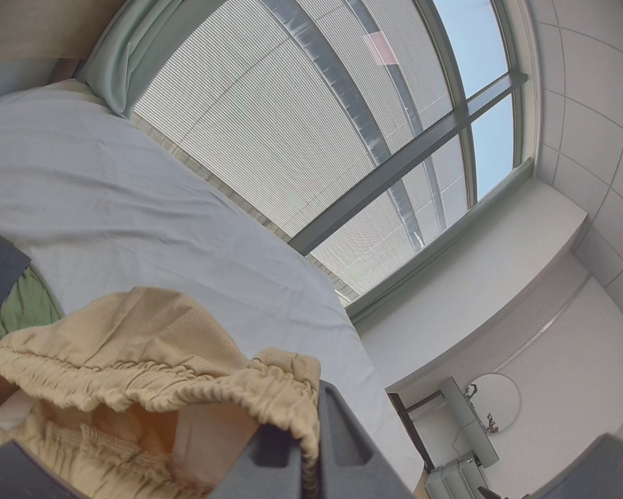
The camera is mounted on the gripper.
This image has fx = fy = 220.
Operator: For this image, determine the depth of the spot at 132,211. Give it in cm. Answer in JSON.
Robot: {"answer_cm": 43.1}
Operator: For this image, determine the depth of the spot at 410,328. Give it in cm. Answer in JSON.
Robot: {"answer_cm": 187.1}
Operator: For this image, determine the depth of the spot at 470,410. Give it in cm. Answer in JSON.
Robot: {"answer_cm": 138.7}
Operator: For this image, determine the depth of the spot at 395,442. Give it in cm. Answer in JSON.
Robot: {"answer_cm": 66.8}
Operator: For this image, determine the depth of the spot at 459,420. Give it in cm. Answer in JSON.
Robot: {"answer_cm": 141.3}
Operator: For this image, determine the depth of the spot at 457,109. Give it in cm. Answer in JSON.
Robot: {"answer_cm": 132.1}
